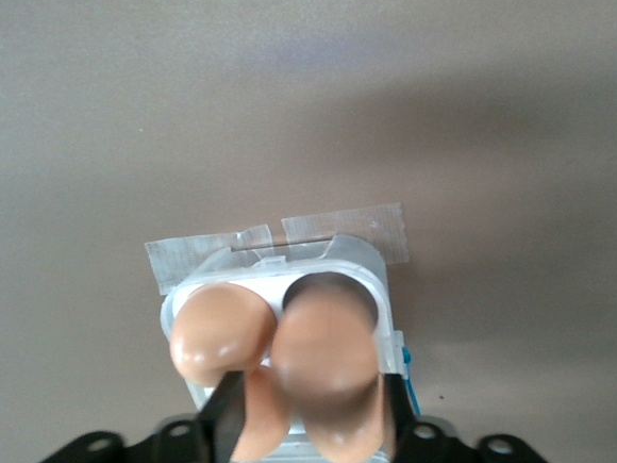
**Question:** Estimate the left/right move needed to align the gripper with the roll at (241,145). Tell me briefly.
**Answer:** I can't see the roll here.

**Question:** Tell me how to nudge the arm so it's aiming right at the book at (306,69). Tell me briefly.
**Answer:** This photo doesn't show any book.

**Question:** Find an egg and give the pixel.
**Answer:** (324,376)

